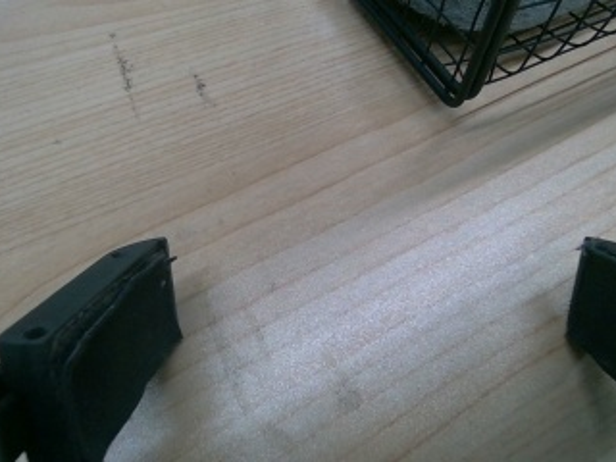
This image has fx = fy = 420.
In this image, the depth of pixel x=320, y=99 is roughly 12.9 centimetres.
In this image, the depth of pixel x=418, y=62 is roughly 12.3 centimetres.
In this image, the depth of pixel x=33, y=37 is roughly 14.7 centimetres.
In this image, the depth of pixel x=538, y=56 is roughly 12.6 centimetres.
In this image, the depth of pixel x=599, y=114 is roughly 12.2 centimetres.
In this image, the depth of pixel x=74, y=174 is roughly 12.0 centimetres.
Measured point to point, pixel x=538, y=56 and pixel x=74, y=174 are 14.2 centimetres apart.
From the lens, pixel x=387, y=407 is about 8.9 centimetres away.
